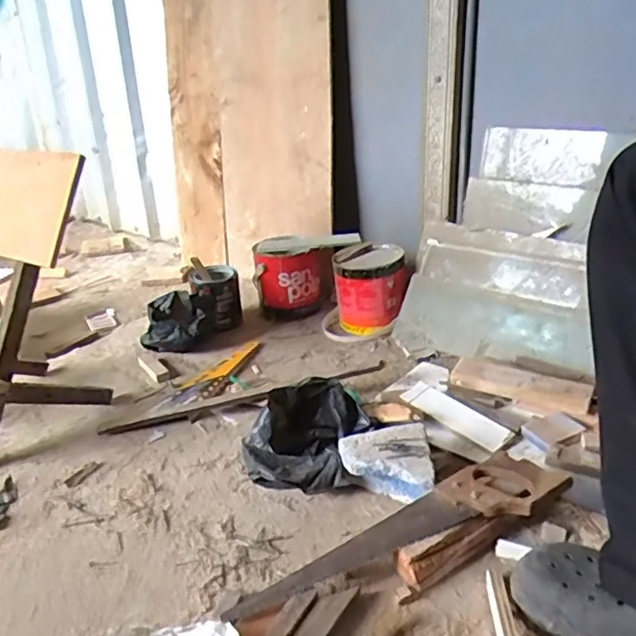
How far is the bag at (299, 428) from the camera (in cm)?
89.1
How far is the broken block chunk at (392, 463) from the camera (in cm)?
84.2
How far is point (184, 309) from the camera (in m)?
1.263
